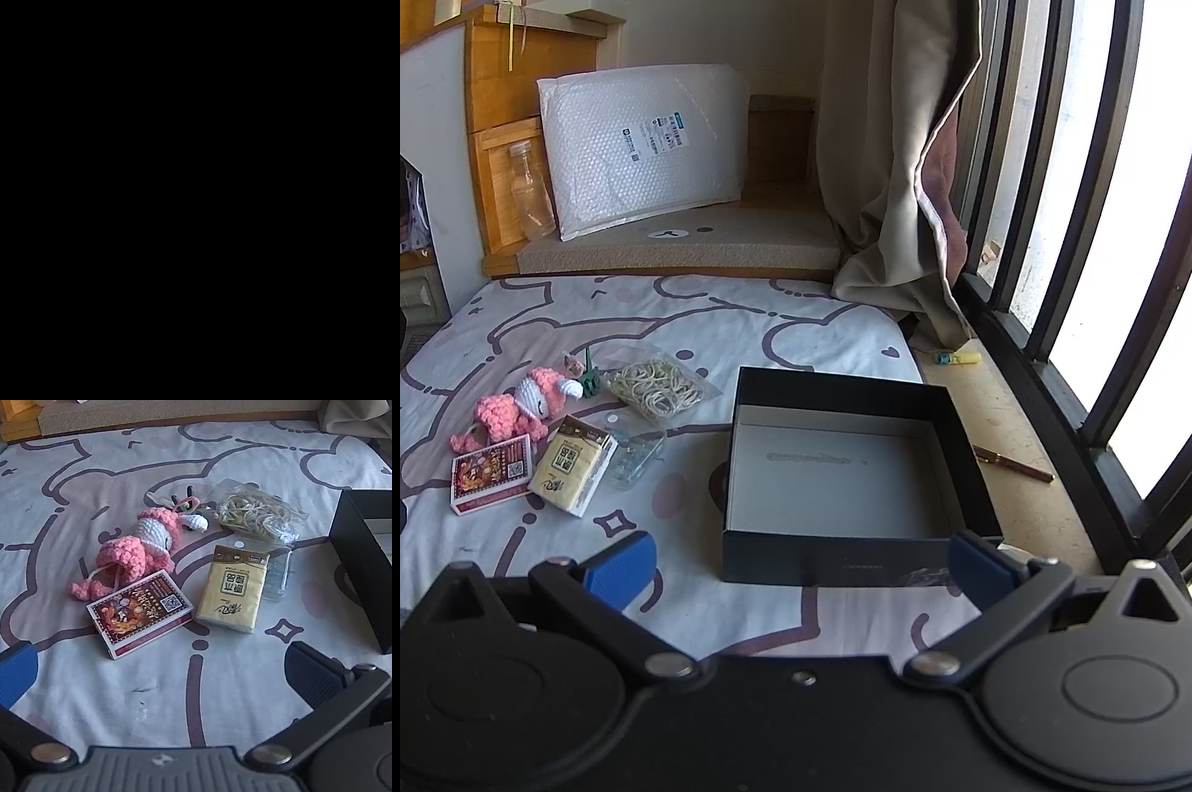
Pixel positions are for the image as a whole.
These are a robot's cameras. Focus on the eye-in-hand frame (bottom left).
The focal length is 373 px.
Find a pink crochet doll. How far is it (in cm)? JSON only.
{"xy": [134, 550], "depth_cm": 35.9}
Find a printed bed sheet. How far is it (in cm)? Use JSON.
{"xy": [82, 683], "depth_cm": 31.4}
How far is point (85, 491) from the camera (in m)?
0.528
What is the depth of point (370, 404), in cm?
56.7
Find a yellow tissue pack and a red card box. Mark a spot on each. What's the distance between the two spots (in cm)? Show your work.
Yellow tissue pack: at (232, 590), depth ≈ 33.4 cm
Red card box: at (140, 614), depth ≈ 34.4 cm
Gap across the image ≈ 8.8 cm
Depth gap = 34.4 - 33.4 = 1.0 cm
Distance = √(gap across the image² + depth gap²) = √(8.8² + 1.0²) = 8.9 cm
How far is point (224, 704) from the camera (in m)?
0.291
